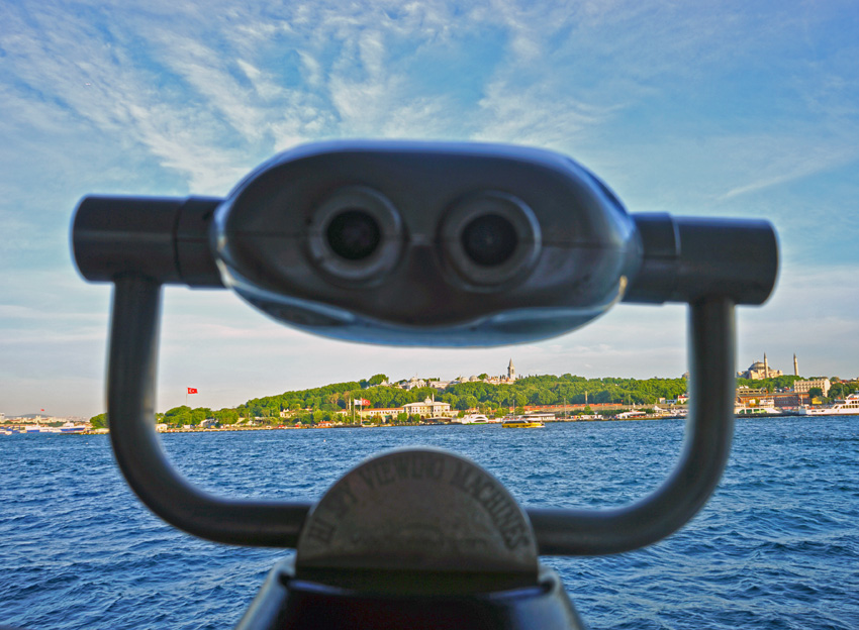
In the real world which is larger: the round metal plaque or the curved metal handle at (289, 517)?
The curved metal handle

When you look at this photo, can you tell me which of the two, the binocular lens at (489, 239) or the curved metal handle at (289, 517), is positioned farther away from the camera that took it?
The curved metal handle

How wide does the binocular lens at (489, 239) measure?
About 26 millimeters

